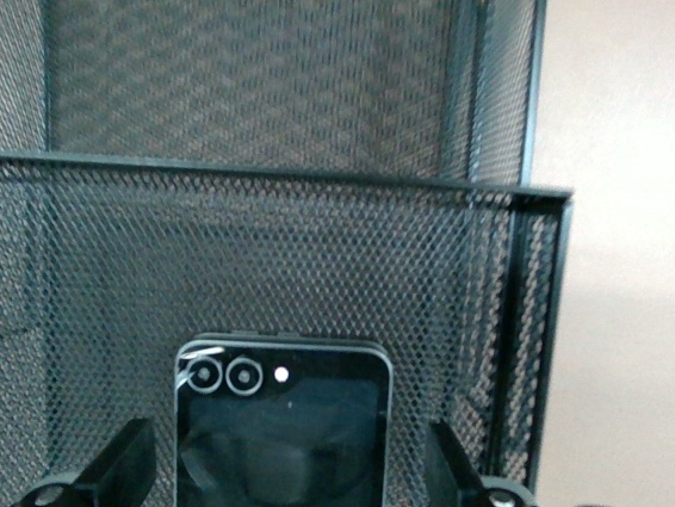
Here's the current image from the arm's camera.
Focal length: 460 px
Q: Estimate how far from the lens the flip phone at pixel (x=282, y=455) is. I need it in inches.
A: 6 inches
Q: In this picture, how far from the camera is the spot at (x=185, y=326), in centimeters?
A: 28 centimeters
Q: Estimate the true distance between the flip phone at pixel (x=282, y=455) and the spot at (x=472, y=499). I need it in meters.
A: 0.07 meters
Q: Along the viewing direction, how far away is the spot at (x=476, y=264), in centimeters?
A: 18 centimeters
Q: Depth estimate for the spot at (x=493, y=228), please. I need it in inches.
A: 6 inches
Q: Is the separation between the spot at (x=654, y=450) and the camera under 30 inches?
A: yes
